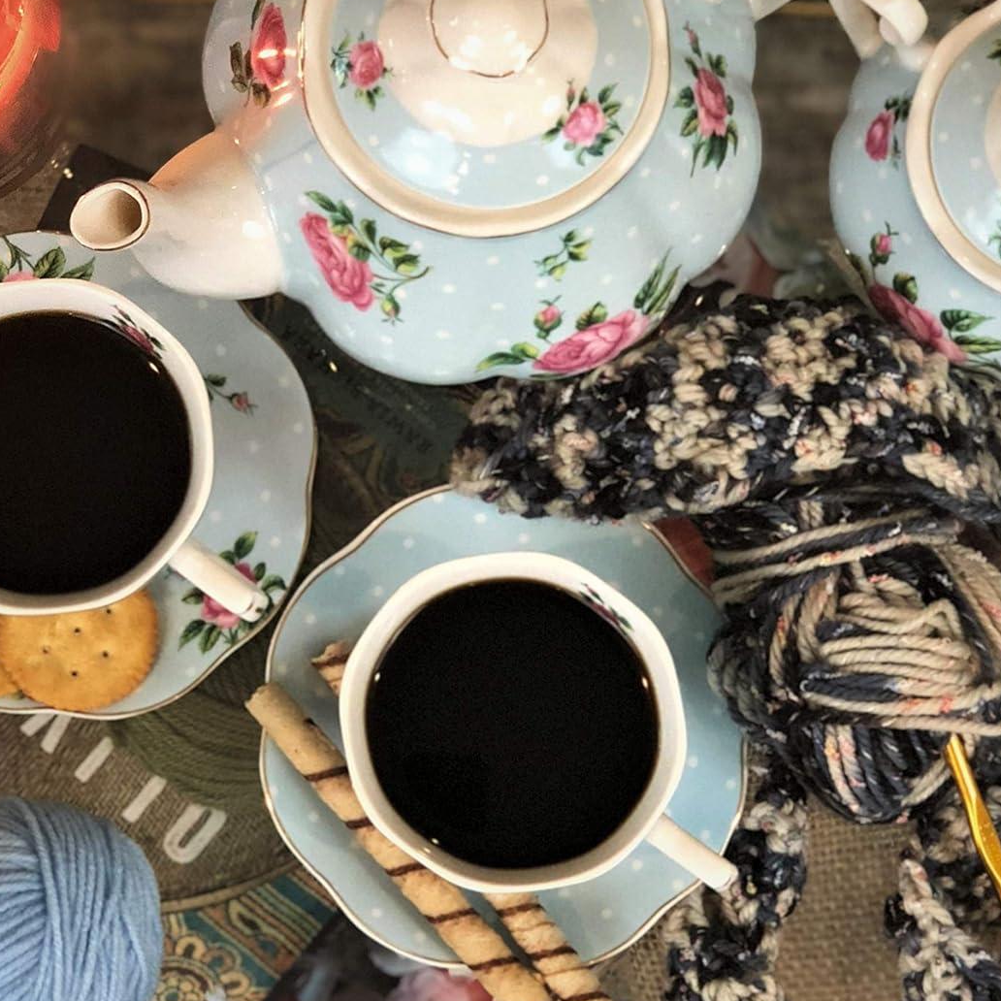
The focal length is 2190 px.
From the camera, how far is the teapot lid @ (485,51)?
(A) 15.0 in
(B) 20.9 in
B
Planning a pinch grasp on the blue polka dot saucer @ (462,536): how wide is it?
(A) 9.7 in
(B) 5.9 in
(C) 3.6 in
(D) 2.2 in
B
The teapot @ (485,103) vs the wafer roll cookie @ (546,950), which is nearer the lens?
(A) the wafer roll cookie
(B) the teapot
B
